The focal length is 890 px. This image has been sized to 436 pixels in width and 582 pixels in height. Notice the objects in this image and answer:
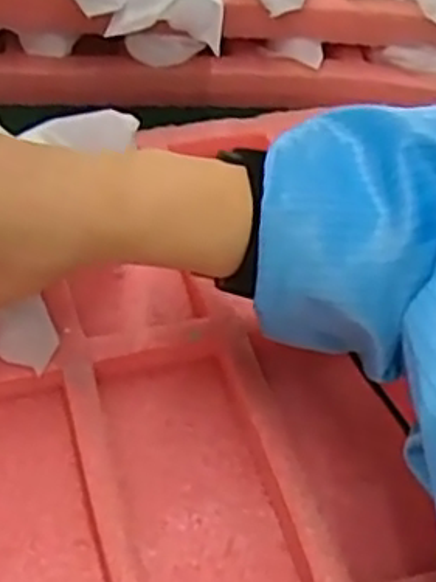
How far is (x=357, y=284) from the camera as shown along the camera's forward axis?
360 mm

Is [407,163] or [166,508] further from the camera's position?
[166,508]

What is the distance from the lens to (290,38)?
60.4cm

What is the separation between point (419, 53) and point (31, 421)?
38.9 cm

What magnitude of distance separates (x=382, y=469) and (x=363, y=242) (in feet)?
0.451

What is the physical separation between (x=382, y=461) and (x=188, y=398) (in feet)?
0.331

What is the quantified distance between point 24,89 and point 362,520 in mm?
357

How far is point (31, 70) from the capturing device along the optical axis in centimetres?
58.8

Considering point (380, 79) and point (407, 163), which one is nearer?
point (407, 163)

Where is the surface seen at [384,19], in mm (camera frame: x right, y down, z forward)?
(114, -186, 608)

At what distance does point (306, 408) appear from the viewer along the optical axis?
1.486 ft

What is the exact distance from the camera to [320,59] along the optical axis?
0.621 metres

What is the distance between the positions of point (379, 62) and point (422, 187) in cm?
30.2

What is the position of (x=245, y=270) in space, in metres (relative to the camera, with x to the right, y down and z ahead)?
(0.012, -0.009, 0.384)

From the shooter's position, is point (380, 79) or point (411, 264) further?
point (380, 79)

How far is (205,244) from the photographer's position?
37.1 cm

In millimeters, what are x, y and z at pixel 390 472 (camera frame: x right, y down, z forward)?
(84, 89, 445)

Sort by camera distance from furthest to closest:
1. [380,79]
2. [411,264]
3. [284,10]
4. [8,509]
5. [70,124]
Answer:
1. [380,79]
2. [284,10]
3. [70,124]
4. [8,509]
5. [411,264]

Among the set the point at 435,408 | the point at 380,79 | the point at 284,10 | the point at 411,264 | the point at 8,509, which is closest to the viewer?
the point at 435,408

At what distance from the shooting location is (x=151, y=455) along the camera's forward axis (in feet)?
1.408

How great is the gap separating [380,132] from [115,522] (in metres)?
0.203

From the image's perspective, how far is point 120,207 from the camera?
36.4 centimetres

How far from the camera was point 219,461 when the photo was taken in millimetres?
433
